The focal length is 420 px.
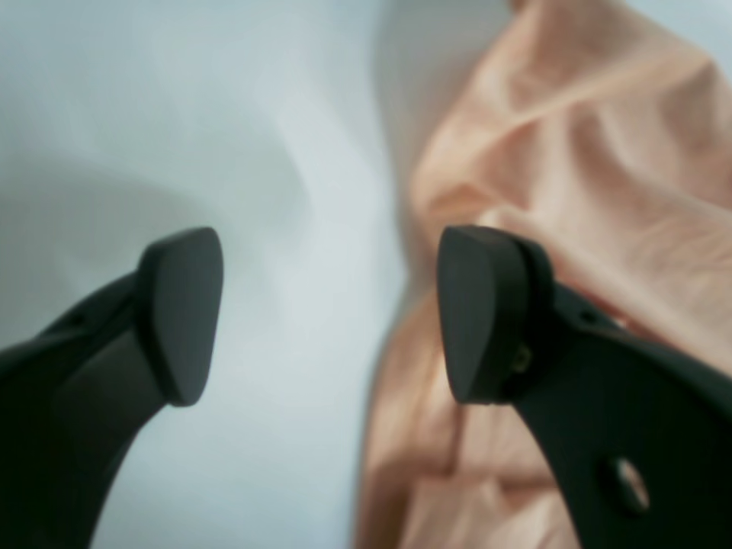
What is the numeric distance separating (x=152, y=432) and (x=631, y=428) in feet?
0.449

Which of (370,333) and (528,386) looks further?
(370,333)

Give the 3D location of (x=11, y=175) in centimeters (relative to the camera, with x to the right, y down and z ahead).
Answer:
(-12.3, -3.4, 13.6)

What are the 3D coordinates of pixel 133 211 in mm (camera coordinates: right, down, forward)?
(-84, -23, 145)

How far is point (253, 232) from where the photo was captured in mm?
157

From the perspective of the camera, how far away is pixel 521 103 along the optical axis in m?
0.207

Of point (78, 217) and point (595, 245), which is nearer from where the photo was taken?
point (78, 217)

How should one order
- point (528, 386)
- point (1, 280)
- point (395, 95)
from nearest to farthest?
1. point (528, 386)
2. point (1, 280)
3. point (395, 95)

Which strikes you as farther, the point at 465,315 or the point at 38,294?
the point at 38,294

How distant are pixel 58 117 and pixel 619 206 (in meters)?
0.251

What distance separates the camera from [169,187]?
150mm

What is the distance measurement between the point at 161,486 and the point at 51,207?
0.103m

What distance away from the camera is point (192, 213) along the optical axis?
0.497 ft

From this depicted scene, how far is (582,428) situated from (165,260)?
0.083m

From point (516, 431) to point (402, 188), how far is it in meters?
0.112

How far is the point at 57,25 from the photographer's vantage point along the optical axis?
0.148 m

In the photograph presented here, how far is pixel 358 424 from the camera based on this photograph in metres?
0.157

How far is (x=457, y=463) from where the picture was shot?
0.167m

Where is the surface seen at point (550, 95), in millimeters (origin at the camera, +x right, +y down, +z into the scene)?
(92, -90, 214)

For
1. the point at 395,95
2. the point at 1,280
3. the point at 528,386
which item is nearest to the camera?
the point at 528,386

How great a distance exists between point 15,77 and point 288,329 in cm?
13.5

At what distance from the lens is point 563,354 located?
76 millimetres

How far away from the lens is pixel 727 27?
26.0 cm
